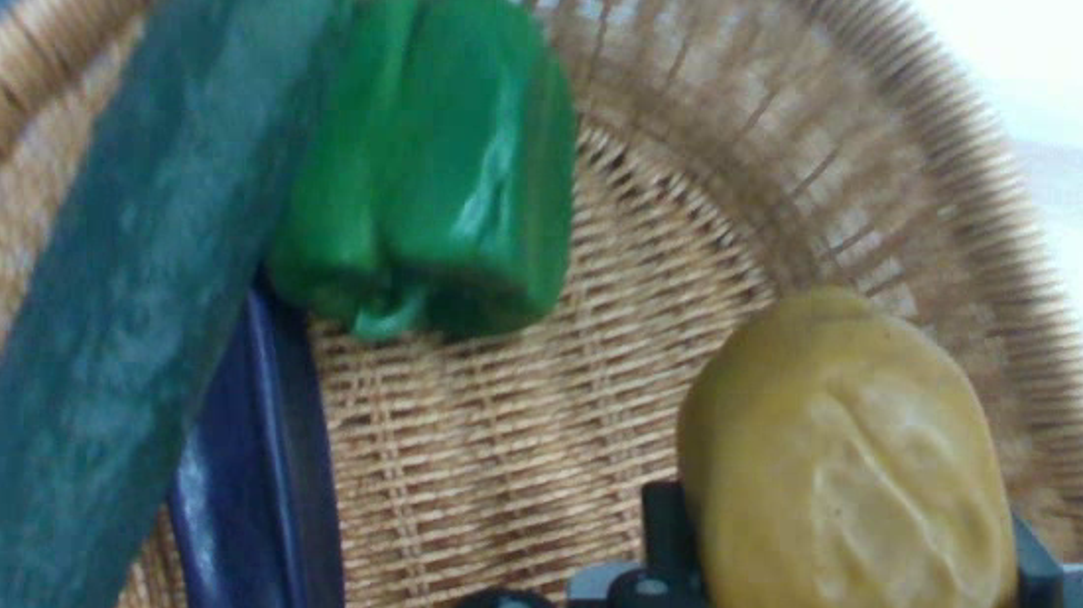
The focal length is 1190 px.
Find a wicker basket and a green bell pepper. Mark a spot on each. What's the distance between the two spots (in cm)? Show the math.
Wicker basket: at (859, 156), depth ≈ 29.6 cm
Green bell pepper: at (428, 156), depth ≈ 27.1 cm
Offset across the image ≈ 10.3 cm
Depth offset = 29.6 - 27.1 = 2.5 cm
Distance = sqrt(offset across the image^2 + depth offset^2) = sqrt(10.3^2 + 2.5^2) = 10.6 cm
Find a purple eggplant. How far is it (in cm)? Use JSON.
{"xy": [260, 587], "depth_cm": 28.4}
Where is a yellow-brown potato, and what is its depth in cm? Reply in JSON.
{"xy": [853, 496], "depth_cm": 14.5}
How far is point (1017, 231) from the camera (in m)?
0.264
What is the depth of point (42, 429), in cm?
22.7
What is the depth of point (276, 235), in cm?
27.2
